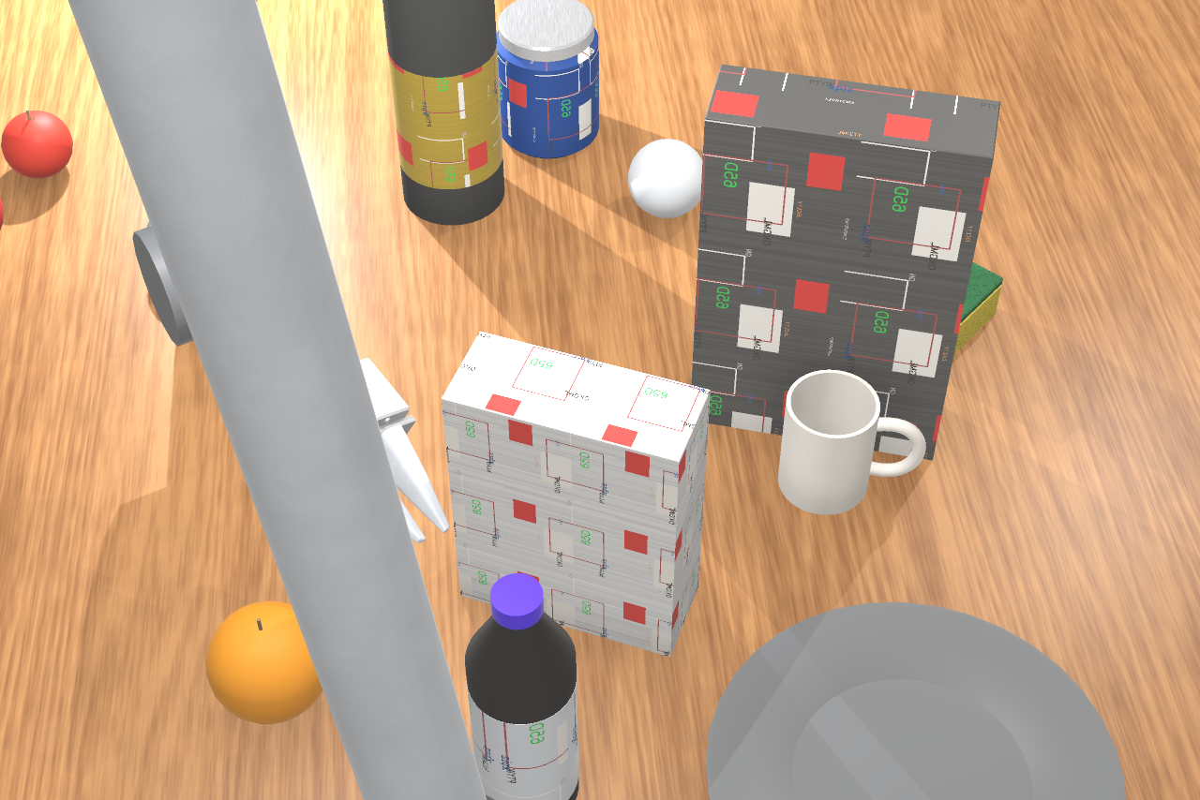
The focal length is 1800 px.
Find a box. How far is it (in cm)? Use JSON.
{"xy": [835, 243], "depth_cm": 121.5}
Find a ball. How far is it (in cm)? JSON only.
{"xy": [666, 178], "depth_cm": 148.9}
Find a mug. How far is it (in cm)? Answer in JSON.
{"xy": [836, 459], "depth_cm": 126.8}
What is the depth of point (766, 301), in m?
1.269
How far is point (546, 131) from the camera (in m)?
1.563
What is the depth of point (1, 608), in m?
1.258
